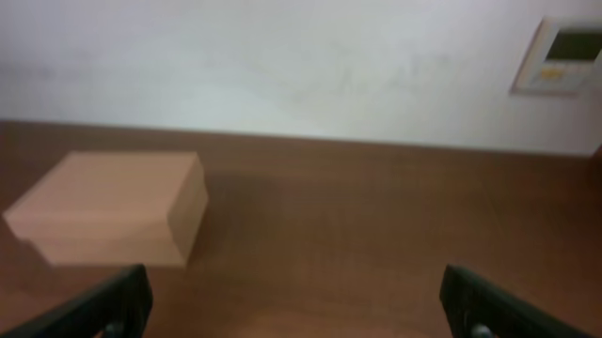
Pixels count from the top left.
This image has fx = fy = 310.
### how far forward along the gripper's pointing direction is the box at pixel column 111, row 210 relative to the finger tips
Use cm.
23.9 cm.

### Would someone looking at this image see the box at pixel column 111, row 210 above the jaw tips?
Yes.

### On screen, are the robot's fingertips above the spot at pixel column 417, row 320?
Yes.

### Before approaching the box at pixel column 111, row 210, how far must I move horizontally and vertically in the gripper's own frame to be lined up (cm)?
Left: 22.8 cm; down: 12.9 cm.

